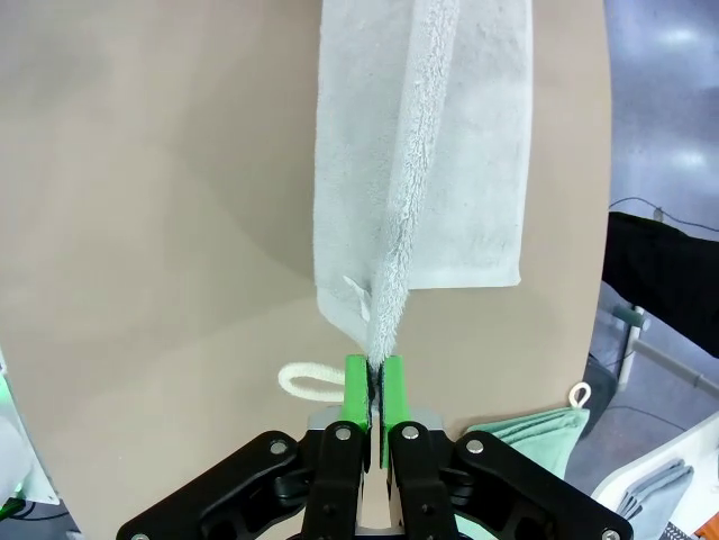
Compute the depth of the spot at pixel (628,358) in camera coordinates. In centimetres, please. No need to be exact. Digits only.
165
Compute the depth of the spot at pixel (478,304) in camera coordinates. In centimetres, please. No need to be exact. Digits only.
35
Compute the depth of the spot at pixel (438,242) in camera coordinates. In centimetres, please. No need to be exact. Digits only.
33
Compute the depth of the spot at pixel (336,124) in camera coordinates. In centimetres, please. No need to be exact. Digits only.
28
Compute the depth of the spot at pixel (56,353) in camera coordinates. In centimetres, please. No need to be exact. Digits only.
28
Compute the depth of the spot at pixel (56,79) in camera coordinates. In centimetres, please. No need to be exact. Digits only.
23
